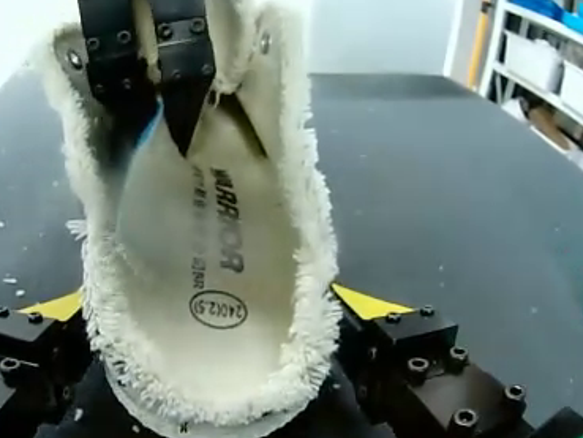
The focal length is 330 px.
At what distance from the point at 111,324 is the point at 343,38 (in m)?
0.403

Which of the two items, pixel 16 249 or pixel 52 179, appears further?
pixel 52 179

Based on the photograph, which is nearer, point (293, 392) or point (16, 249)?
point (293, 392)

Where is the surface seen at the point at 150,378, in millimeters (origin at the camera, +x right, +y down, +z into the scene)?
(-34, 43, 76)

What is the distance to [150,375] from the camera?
7.6cm

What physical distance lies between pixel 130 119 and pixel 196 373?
0.094 metres

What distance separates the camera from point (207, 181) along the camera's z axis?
0.414ft

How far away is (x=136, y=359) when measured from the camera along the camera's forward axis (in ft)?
0.251

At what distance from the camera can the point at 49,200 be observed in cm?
15.3

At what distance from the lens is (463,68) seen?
1.862 meters

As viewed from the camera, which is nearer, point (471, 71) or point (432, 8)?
point (432, 8)

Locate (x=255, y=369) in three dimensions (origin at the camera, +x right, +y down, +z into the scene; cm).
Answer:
(-0.9, 4.4, 9.0)

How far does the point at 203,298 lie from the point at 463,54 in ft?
7.661

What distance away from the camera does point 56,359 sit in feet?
0.209

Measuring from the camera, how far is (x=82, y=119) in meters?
0.088

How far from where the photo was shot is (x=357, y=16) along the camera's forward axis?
35.8cm

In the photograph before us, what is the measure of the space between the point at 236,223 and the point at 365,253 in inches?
2.97
